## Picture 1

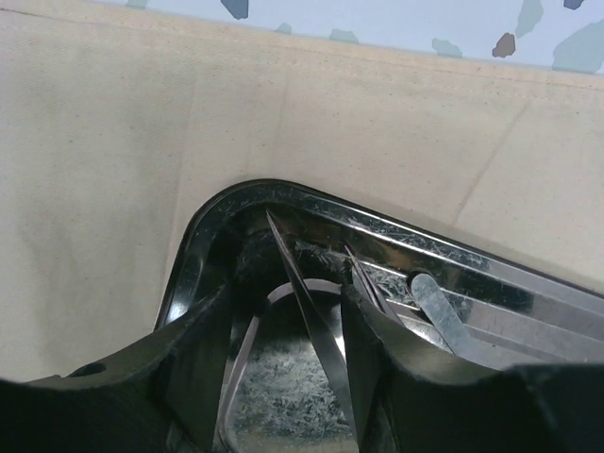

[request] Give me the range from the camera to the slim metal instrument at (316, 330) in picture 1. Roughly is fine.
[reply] 16 cm
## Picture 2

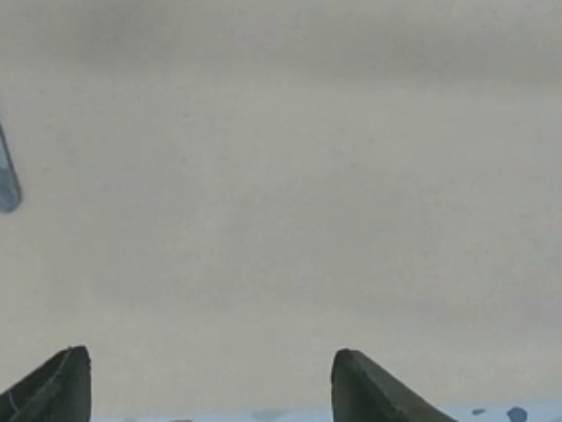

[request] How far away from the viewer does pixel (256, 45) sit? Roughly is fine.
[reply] 22 cm
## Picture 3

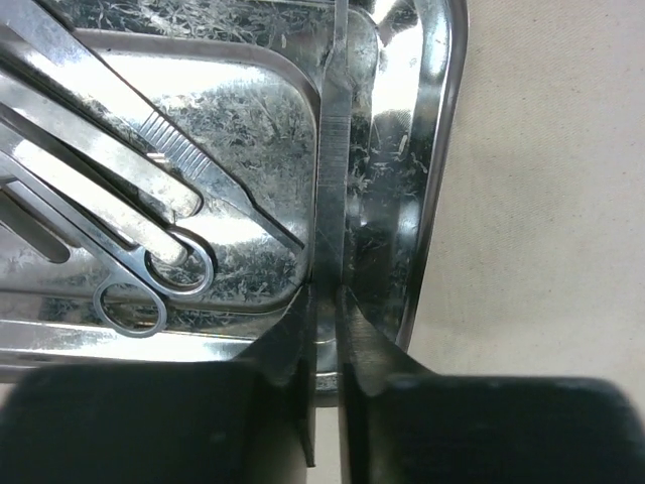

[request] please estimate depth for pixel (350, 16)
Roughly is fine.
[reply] 11 cm
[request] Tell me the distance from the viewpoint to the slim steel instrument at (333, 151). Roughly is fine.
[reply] 13 cm
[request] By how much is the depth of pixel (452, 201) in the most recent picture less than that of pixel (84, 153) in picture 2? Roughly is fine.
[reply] 10 cm
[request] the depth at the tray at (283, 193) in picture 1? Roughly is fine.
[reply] 15 cm
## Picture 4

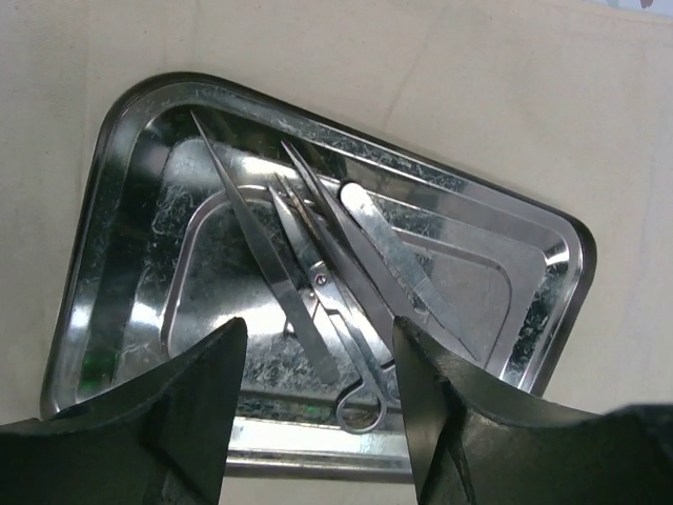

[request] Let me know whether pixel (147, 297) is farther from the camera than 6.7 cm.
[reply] Yes
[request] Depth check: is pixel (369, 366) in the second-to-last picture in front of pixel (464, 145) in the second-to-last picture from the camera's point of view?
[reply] Yes
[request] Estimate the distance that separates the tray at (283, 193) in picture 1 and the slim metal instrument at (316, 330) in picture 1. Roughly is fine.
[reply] 6 cm
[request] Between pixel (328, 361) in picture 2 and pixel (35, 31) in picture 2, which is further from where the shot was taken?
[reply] Pixel (328, 361) in picture 2
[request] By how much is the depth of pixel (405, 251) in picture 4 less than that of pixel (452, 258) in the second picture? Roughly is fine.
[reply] 7 cm
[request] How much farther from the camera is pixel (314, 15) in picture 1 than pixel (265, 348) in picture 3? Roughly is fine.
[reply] 5 cm
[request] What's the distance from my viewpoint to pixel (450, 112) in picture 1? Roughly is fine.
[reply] 15 cm
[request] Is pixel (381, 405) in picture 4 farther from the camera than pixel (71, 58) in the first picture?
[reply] Yes
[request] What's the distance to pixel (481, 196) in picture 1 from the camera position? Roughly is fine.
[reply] 16 cm
